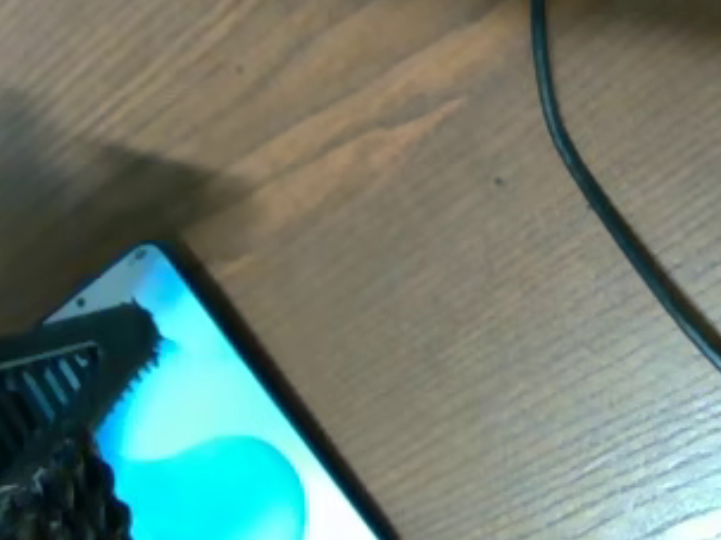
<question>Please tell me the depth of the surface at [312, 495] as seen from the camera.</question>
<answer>29.1 cm</answer>
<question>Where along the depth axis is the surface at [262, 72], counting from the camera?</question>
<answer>29.3 cm</answer>
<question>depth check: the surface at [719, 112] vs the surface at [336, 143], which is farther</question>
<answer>the surface at [336, 143]</answer>
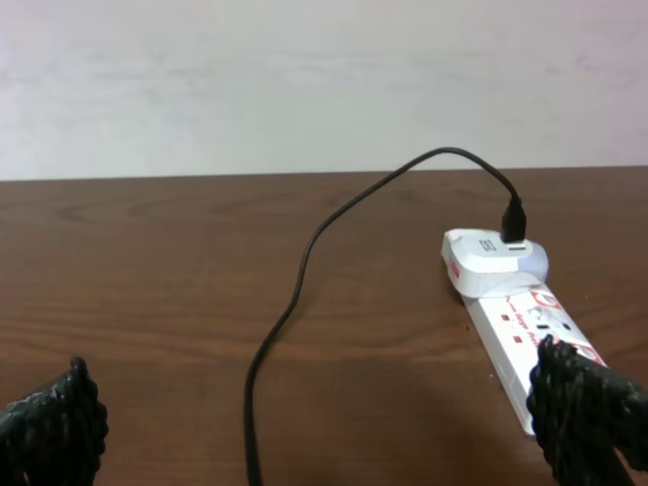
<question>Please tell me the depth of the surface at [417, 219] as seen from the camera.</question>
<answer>50.1 cm</answer>
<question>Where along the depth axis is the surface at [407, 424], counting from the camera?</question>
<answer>27.7 cm</answer>
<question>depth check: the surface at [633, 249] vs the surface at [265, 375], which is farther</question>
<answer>the surface at [633, 249]</answer>
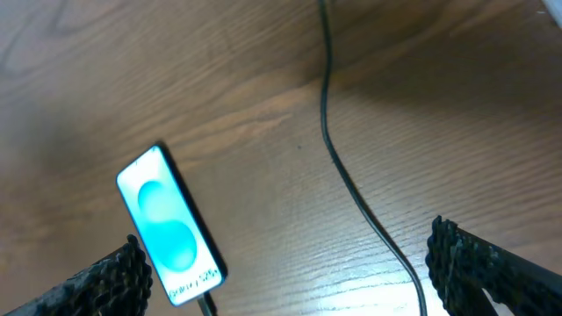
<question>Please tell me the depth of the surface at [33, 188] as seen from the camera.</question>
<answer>37.4 cm</answer>
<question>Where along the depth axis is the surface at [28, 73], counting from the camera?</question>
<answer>38.1 cm</answer>
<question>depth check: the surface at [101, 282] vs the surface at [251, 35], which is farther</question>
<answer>the surface at [251, 35]</answer>
